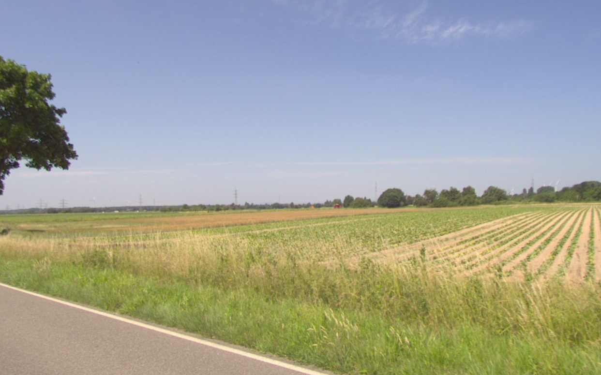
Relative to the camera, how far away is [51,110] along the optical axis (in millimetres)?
26865

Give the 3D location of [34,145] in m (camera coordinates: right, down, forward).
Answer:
(-14.35, -2.21, 25.29)

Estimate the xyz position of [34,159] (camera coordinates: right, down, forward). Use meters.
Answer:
(-17.11, -1.77, 30.10)

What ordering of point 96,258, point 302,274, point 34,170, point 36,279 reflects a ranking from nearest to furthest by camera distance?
point 302,274 → point 36,279 → point 96,258 → point 34,170

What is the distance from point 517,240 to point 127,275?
3131cm

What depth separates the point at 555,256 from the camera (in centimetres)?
2282

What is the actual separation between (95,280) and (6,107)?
21271 millimetres

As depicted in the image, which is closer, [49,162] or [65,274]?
[65,274]

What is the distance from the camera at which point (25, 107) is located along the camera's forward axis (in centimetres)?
2461

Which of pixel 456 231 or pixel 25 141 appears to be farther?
pixel 456 231

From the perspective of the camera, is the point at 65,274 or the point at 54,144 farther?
the point at 54,144

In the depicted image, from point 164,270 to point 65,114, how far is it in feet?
72.1

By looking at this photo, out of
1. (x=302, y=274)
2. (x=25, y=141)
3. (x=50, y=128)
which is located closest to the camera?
(x=302, y=274)

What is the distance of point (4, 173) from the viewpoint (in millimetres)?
26942

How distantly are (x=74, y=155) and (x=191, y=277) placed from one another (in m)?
22.1

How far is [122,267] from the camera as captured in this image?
10824 mm

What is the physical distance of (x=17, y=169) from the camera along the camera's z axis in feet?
88.3

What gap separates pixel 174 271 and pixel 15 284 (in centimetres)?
395

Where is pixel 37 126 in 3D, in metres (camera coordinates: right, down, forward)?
(-14.23, -3.20, 25.47)

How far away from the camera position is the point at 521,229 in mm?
45071

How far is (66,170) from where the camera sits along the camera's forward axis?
1159 inches

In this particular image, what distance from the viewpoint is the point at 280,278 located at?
8272 mm

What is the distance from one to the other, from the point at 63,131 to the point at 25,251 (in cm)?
1136
